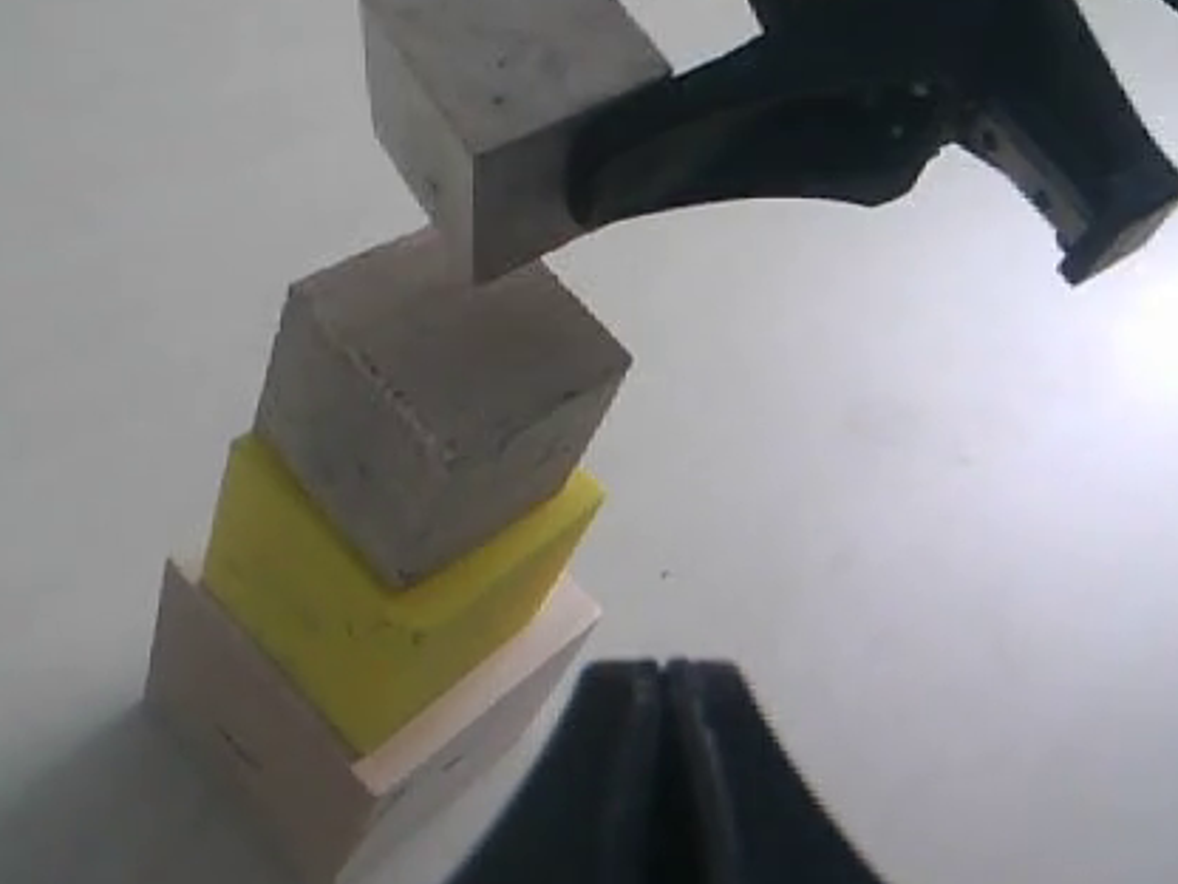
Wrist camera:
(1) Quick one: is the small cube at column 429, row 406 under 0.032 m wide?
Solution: no
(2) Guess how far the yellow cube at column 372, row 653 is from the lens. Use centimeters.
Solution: approx. 29.9 cm
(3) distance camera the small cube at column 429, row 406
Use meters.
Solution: approx. 0.259 m
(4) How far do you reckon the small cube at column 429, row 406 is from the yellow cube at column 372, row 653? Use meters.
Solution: approx. 0.069 m
